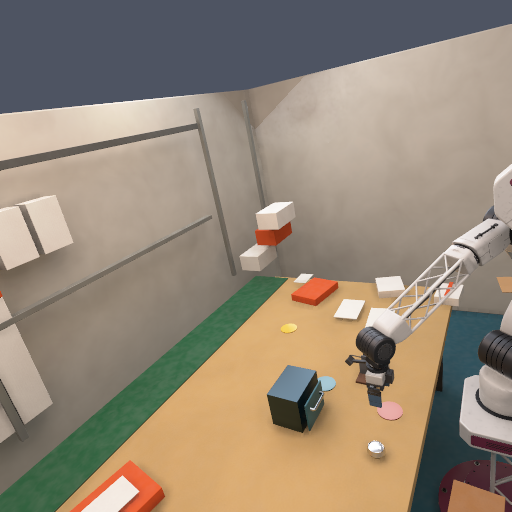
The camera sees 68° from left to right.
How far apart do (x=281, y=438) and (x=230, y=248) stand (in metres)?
1.825

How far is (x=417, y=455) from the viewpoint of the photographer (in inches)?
52.93

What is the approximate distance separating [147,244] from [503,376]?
6.969 ft

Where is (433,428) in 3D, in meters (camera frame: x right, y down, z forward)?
(1.084, 1.053, 2.302)

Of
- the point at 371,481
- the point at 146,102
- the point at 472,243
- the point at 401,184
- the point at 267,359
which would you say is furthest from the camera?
the point at 401,184

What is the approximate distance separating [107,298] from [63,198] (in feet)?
2.141

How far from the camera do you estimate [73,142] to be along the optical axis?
6.978 feet

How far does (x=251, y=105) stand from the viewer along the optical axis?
362.1 centimetres

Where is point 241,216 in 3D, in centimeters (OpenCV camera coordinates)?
(-13.6, -37.2, 354.6)

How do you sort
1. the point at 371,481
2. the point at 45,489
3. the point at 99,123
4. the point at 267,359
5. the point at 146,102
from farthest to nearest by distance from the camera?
the point at 146,102 > the point at 99,123 > the point at 267,359 > the point at 45,489 > the point at 371,481

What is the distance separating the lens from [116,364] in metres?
2.415

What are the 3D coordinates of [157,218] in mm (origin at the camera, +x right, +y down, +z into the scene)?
(-698, -266, 2670)

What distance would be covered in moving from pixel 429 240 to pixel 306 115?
1547mm

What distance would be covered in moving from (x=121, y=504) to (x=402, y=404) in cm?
113.8

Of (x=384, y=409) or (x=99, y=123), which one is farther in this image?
(x=99, y=123)

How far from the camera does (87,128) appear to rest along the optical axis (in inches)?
86.48

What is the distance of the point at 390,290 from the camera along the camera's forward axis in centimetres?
237.1

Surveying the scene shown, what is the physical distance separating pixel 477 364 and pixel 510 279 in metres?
0.785

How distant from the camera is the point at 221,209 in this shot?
3018mm

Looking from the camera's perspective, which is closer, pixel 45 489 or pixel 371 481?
pixel 371 481

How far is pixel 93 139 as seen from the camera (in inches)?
87.84

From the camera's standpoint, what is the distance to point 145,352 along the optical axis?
2614mm

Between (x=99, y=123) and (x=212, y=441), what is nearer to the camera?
(x=212, y=441)
